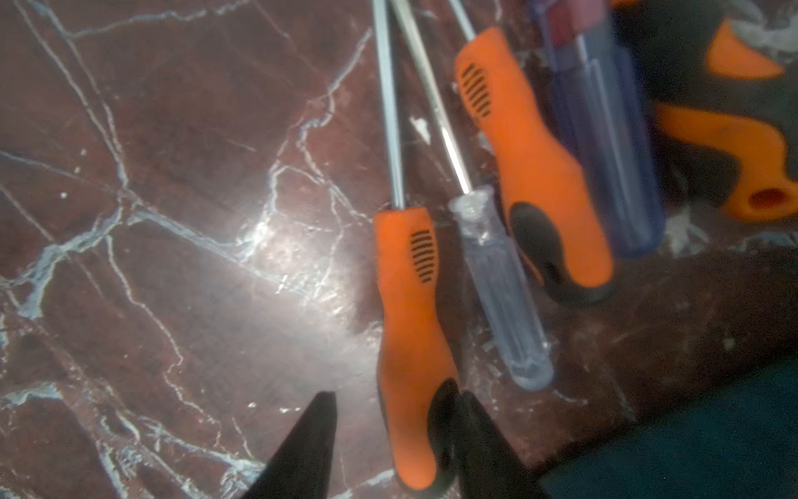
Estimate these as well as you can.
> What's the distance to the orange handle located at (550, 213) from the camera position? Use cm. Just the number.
8.1
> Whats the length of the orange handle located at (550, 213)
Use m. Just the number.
0.080
